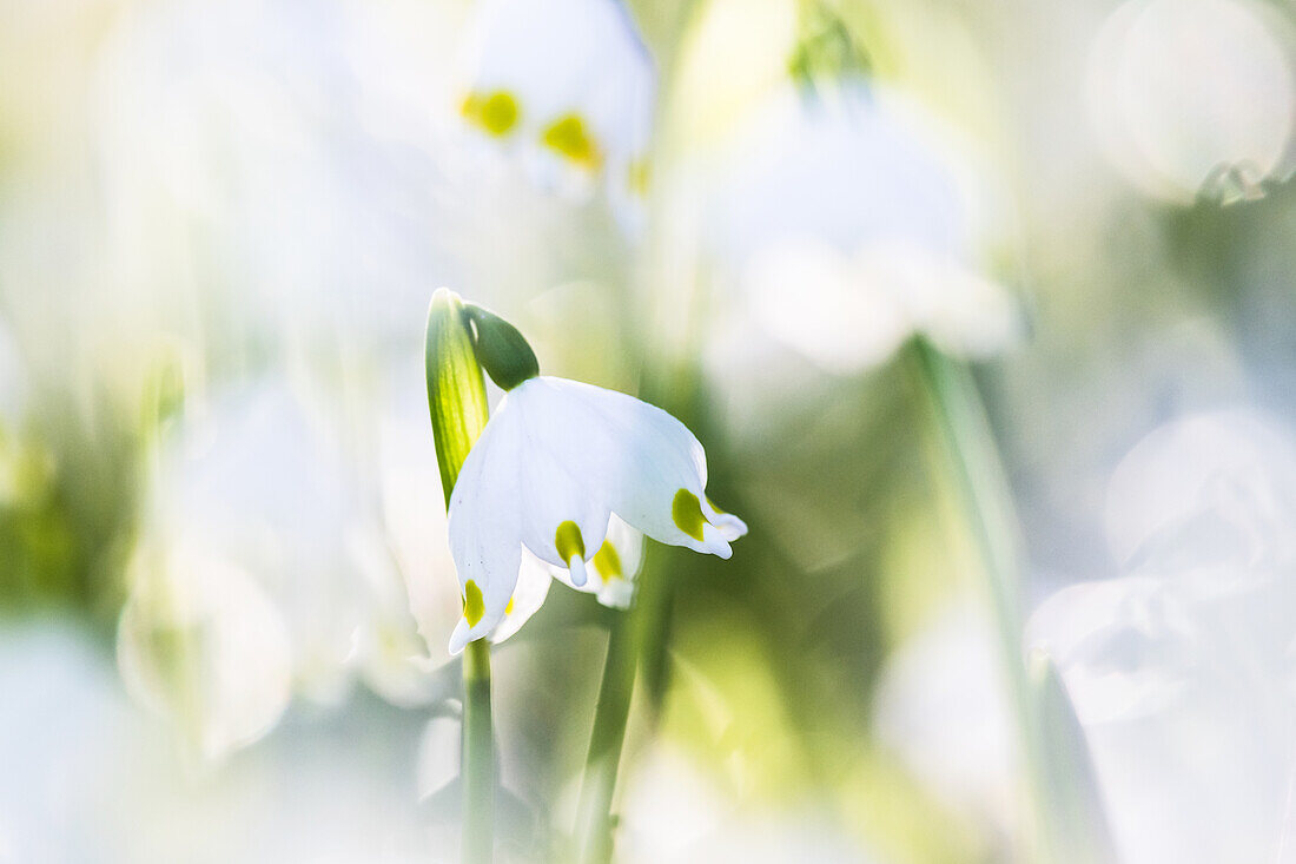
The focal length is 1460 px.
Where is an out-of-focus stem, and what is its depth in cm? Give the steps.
Location: (985, 526)
Opposite edges: (927, 343), (1044, 841)
Apparent size = sqrt((1044 - 927)^2 + (841 - 343)^2) = 512 px
Physical size: about 5.1 cm
Distance from the camera = focal length * physical size / apparent size = 1460 * 5.1 / 512 = 14.5 cm
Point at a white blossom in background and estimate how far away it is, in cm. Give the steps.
Location: (271, 568)
Opposite edges: (240, 391), (271, 724)
Apparent size = sqrt((271 - 240)^2 + (724 - 391)^2) = 334 px
Physical size: about 3.8 cm
Distance from the camera = focal length * physical size / apparent size = 1460 * 3.8 / 334 = 16.6 cm
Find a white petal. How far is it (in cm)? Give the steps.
Location: (488, 521)
Opposite edges: (477, 639), (506, 397)
Apparent size = sqrt((506 - 477)^2 + (639 - 397)^2) = 244 px
Physical size: about 2.0 cm
Distance from the camera = focal length * physical size / apparent size = 1460 * 2.0 / 244 = 12.0 cm
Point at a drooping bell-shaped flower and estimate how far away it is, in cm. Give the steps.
Location: (553, 476)
Opposite edges: (428, 323), (637, 567)
Apparent size = sqrt((637 - 428)^2 + (567 - 323)^2) = 321 px
Physical size: about 2.7 cm
Distance from the camera = focal length * physical size / apparent size = 1460 * 2.7 / 321 = 12.3 cm
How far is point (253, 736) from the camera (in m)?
0.180
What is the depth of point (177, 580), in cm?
17.6
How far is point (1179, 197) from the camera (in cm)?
20.0
